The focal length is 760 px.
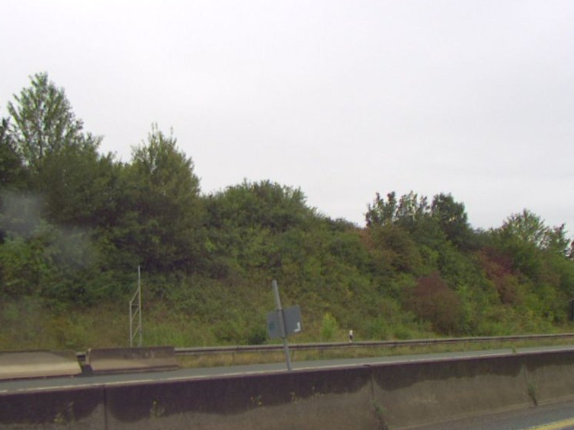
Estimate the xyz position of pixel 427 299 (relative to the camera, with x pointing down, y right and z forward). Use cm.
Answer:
(561, 944, 5329)

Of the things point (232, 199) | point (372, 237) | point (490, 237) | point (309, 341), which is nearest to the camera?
point (309, 341)

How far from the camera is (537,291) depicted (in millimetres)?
66536

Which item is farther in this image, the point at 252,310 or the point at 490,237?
the point at 490,237

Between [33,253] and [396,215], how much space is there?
3559cm

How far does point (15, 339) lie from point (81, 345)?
9.54 feet

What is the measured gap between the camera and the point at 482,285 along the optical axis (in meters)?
63.6

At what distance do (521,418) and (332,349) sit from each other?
27.3 meters

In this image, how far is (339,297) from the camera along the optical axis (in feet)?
159

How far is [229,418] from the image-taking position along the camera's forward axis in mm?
7459

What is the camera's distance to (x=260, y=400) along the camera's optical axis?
7.79 m

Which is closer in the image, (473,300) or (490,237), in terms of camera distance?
(473,300)

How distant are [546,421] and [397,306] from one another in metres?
41.7

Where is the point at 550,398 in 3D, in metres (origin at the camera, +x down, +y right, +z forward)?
(2.80, 4.11, 12.41)

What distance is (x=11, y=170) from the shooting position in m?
32.7

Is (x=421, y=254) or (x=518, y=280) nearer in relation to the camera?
(x=421, y=254)

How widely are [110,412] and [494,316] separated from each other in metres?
55.9

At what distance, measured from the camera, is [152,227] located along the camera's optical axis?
134 ft

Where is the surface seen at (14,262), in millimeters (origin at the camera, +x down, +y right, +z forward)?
(1962, -12129, 32559)

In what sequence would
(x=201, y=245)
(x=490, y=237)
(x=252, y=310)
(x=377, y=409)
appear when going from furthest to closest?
(x=490, y=237) → (x=201, y=245) → (x=252, y=310) → (x=377, y=409)

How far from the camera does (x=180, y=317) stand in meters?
37.8

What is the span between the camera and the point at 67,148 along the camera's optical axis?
35408 mm

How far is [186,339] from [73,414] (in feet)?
92.8
